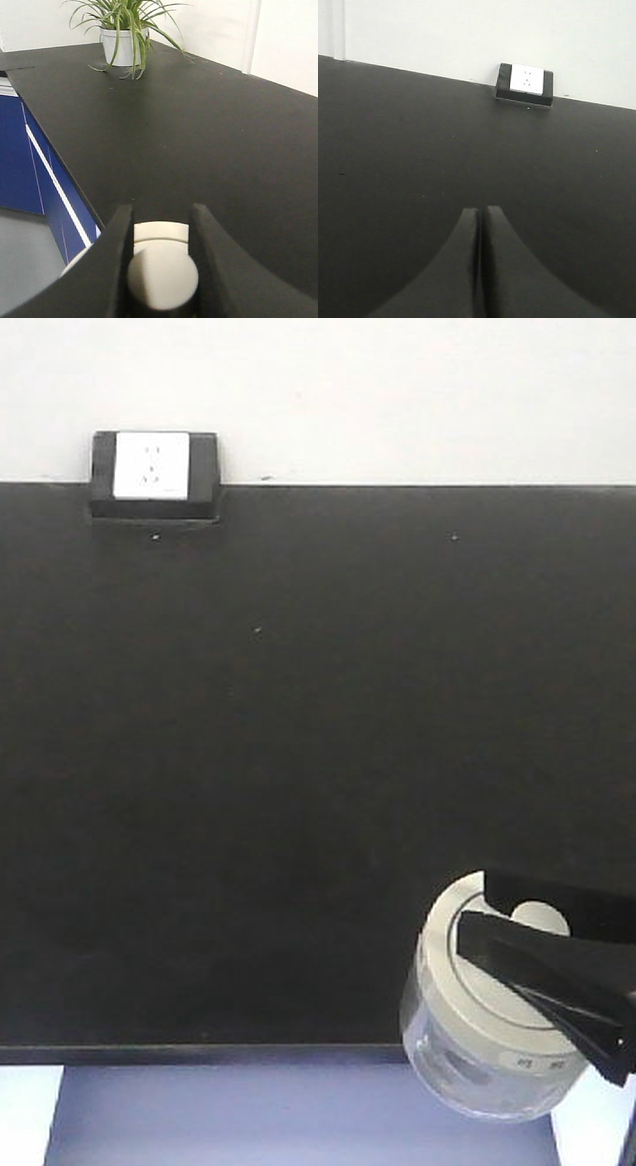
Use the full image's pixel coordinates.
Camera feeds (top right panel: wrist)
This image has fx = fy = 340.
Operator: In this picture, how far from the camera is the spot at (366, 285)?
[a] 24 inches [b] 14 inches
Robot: b
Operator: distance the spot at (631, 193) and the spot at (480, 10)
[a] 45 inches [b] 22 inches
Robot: b
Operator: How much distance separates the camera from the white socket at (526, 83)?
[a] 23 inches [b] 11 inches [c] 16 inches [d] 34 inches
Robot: d
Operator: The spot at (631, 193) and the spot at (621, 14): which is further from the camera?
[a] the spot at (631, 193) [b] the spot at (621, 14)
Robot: b
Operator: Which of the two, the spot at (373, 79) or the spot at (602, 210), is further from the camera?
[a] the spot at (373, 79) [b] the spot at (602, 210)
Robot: a
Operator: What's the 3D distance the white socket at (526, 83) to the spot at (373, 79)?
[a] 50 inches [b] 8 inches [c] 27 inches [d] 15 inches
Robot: d
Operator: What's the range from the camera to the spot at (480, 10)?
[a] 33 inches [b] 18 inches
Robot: a
